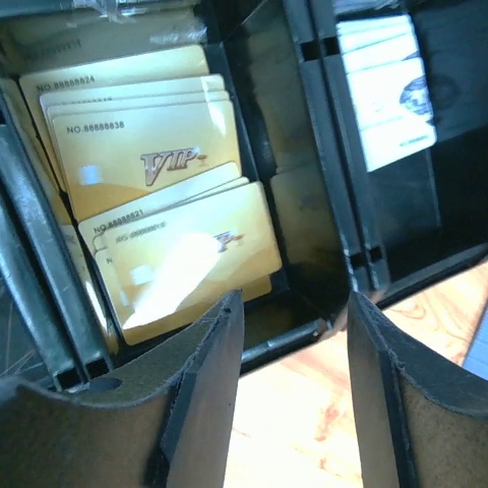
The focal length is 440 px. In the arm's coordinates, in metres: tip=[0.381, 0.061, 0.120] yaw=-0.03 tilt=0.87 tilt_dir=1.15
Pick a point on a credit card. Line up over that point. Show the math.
Credit card: at (121, 165)
Going straight down, the gripper lands at: (215, 260)
Error right in the image ≈ -0.049 m
Error up in the image ≈ 0.050 m
Image right, in the arm's axes = (cos(yaw), sin(yaw)) = (cos(-0.03), sin(-0.03)) = (1.000, -0.030)
Image up, in the arm's axes = (-sin(yaw), cos(yaw)) = (0.030, 1.000)
Move = error right * image right + error up * image up = -0.049 * (1.000, -0.030) + 0.050 * (0.030, 1.000) = (-0.048, 0.051) m
Goal = tip + move = (0.381, 0.061) + (-0.048, 0.051) = (0.333, 0.112) m
Distance to move = sqrt((-0.048)^2 + 0.051^2) = 0.070 m
Lined up to begin with (within 0.02 m)? 0.070 >= 0.02, so no
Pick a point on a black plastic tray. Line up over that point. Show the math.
Black plastic tray: at (292, 317)
Going straight down, the gripper lands at: (215, 260)
Error right in the image ≈ 0.036 m
Error up in the image ≈ -0.030 m
Image right, in the arm's axes = (cos(yaw), sin(yaw)) = (cos(-0.03), sin(-0.03)) = (1.000, -0.030)
Image up, in the arm's axes = (-sin(yaw), cos(yaw)) = (0.030, 1.000)
Move = error right * image right + error up * image up = 0.036 * (1.000, -0.030) + (-0.030) * (0.030, 1.000) = (0.035, -0.031) m
Goal = tip + move = (0.381, 0.061) + (0.035, -0.031) = (0.416, 0.030) m
Distance to move = sqrt(0.035^2 + (-0.031)^2) = 0.047 m
Lined up to begin with (within 0.02 m)? 0.047 >= 0.02, so no
